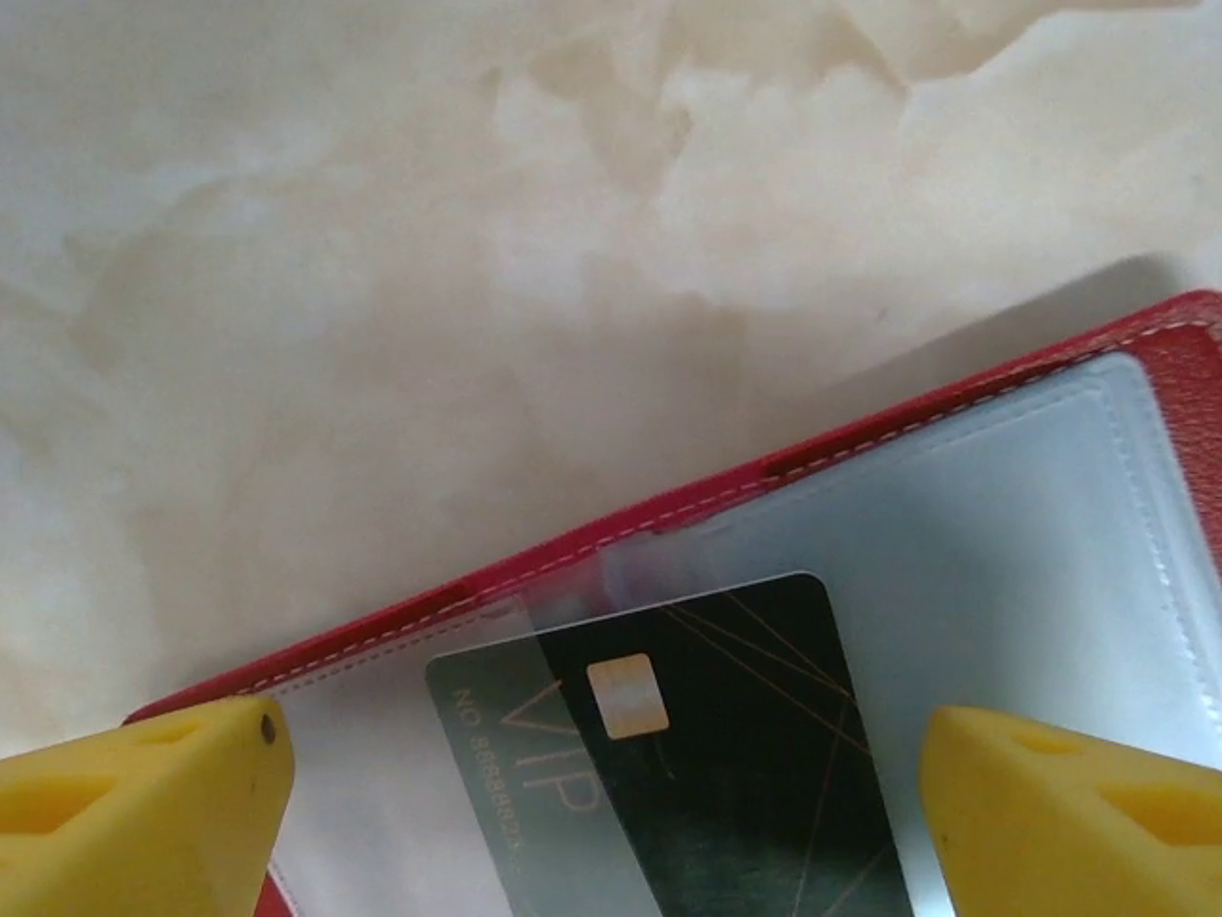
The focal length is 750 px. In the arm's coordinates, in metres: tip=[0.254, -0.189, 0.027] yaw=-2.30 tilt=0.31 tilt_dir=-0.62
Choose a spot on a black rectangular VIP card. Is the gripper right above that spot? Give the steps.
Black rectangular VIP card: at (707, 767)
Going straight down, the gripper lands at: (607, 705)
Gap right in the picture ≈ 0.014 m
Gap up in the picture ≈ -0.008 m
Picture right, in the arm's axes = (cos(yaw), sin(yaw)) = (cos(-2.30), sin(-2.30)) = (-0.666, -0.746)
Picture up, in the arm's axes = (-sin(yaw), cos(yaw)) = (0.746, -0.666)
Move = gap right * picture right + gap up * picture up = 0.014 * (-0.666, -0.746) + (-0.008) * (0.746, -0.666) = (-0.015, -0.005) m
Target = tip + move = (0.254, -0.189) + (-0.015, -0.005) = (0.239, -0.194) m
Length of the move = sqrt((-0.015)^2 + (-0.005)^2) = 0.016 m
Lined up (within 0.02 m)? 0.016 < 0.02, so yes
